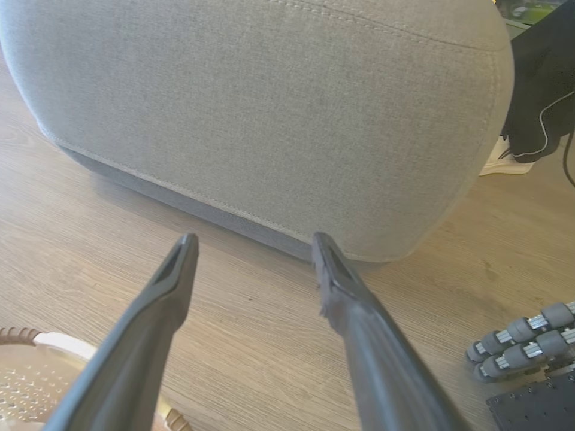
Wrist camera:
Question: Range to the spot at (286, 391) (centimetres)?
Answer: about 34.7 cm

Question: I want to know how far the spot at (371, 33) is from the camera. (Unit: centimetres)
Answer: about 20.6 cm

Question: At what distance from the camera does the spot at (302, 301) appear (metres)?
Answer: about 0.424 m

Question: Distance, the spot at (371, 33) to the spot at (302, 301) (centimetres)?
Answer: about 33.4 cm

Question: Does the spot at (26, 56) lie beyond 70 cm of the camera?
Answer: no

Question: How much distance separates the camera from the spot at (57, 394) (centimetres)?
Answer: about 24.9 cm

